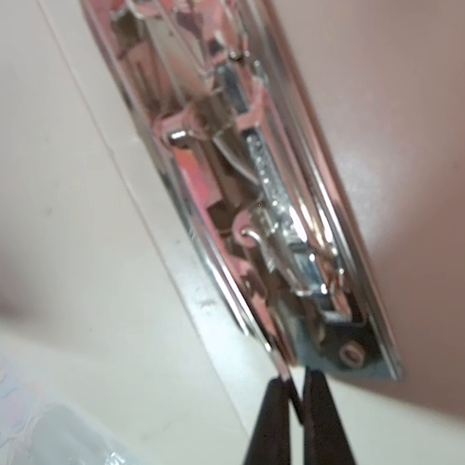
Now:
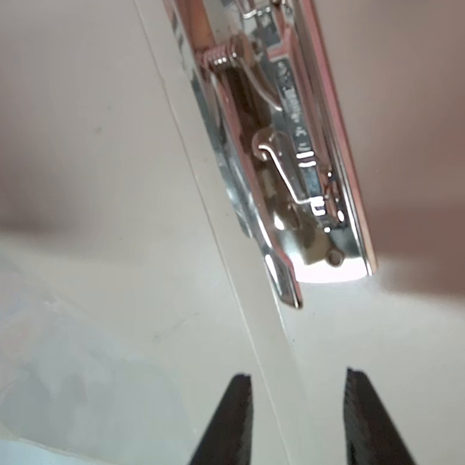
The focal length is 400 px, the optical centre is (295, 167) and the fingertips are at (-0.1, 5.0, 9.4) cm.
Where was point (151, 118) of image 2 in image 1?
[105, 195]
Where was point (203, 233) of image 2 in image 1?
[180, 324]
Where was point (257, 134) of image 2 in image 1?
[238, 217]
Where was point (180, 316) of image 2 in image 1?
[167, 415]
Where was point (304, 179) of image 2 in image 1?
[301, 268]
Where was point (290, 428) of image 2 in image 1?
out of view
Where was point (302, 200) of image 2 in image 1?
[302, 291]
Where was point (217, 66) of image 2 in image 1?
[177, 139]
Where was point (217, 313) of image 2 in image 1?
[209, 413]
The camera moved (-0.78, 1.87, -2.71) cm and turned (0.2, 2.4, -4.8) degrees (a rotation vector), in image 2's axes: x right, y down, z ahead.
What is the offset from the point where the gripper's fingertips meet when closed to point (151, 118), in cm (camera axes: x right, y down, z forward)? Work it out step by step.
Match in image 1: (105, 195)
Lens distortion: small
With the camera's turn undone = (105, 195) rotated by (-0.2, -2.4, 4.8) degrees = (82, 180)
Shift in x = 82 - 151 = -69 px
Pixels from centre = 82 - 295 = -213 px
Depth = (focal length * move right - pixels from centre * move ahead) / shift = (400 * (-0.78) - (-213) * (-2.71)) / (-69) = (-312 - 577.23) / (-69) = -889.23 / (-69) = 12.9 cm
Right of the camera = (x - centre x) * depth / focal length = (151 - 295) * 12.9 / 400 = -4.6 cm
Down from the camera = (y - centre y) * depth / focal length = (118 - 167) * 12.9 / 400 = -1.6 cm
Offset = (right, down, depth) - fingertips = (-4.6, -1.6, 12.9) - (-0.1, 5.0, 9.4) = (-4.5, -6.6, 3.5) cm
Between the fingers? no
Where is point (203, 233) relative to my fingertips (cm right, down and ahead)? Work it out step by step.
Match in image 1: (180, 324)
Lens distortion: small
With the camera's turn undone = (180, 324) rotated by (-0.2, -2.4, 4.8) degrees = (148, 317)
Shift in y = 317 - 233 = 84 px
Pixels from centre = 317 - 167 = 150 px
Depth = (focal length * move down - pixels from centre * move ahead) / shift = (400 * 1.87 - 150 * (-2.71)) / 84 = (748 - (-406.5)) / 84 = 1154.5 / 84 = 13.7 cm
Right of the camera ~ -3.1 cm
Down from the camera ~ 2.1 cm
Offset = (right, down, depth) - fingertips = (-3.1, 2.1, 13.7) - (-0.1, 5.0, 9.4) = (-3.0, -2.9, 4.3) cm
Between the fingers? no
